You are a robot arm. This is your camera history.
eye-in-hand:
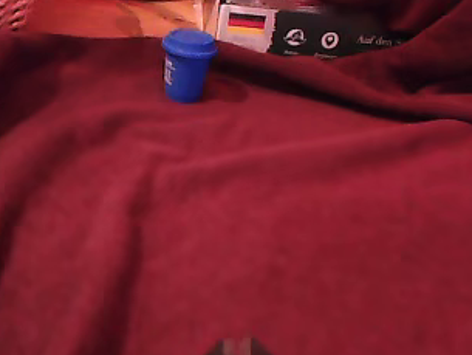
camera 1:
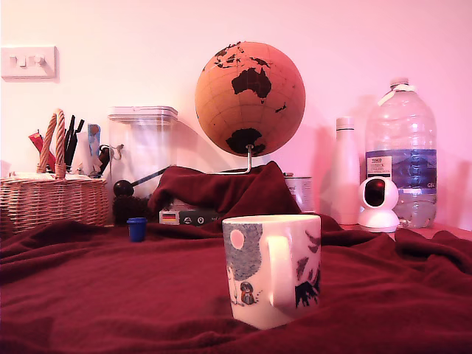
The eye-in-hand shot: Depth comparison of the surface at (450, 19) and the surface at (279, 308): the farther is the surface at (450, 19).
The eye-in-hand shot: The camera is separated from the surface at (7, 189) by thirty-four centimetres.
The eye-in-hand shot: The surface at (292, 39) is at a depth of fifty-three centimetres.
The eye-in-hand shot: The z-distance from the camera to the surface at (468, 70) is fifty-two centimetres.
